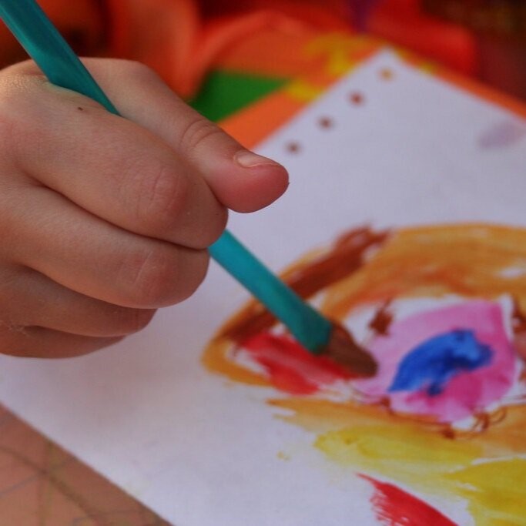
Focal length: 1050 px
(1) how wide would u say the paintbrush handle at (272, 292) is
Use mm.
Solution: 7mm
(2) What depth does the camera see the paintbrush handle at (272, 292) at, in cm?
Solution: 25.1cm
